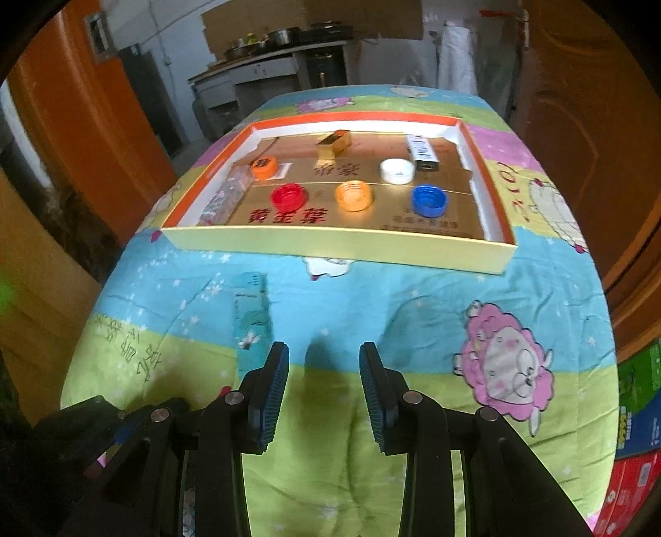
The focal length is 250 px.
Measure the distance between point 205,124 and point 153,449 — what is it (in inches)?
96.35

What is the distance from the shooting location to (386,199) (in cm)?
21.2

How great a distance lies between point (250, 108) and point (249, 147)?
1789mm

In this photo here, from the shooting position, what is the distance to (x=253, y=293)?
17.4 cm

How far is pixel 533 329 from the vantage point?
0.429 ft

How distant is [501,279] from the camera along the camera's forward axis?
0.15m

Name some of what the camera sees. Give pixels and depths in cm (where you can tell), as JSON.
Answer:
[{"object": "shallow cardboard tray", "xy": [331, 248], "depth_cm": 17.7}, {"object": "black-and-white box", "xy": [422, 150], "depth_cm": 23.0}, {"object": "red cap", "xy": [288, 196], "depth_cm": 22.8}, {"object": "teal oblong box", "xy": [250, 318], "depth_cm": 16.3}, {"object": "gold box", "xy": [334, 144], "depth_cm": 24.8}, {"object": "clear tube", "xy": [225, 194]}]

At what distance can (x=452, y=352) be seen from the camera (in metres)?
0.14

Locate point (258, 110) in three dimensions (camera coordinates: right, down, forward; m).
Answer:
(-0.152, -0.392, 0.472)

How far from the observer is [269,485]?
10.9cm

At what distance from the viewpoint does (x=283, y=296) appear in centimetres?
17.8

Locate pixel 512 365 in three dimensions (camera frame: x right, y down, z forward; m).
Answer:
(0.118, 0.052, 0.122)

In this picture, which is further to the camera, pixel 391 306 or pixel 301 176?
pixel 301 176

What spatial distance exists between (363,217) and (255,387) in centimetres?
16.2

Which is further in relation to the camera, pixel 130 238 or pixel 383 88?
pixel 383 88

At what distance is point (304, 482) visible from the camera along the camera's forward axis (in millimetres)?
109

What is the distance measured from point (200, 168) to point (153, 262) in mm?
181

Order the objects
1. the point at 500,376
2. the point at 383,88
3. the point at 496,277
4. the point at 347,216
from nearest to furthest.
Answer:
the point at 500,376 → the point at 496,277 → the point at 347,216 → the point at 383,88
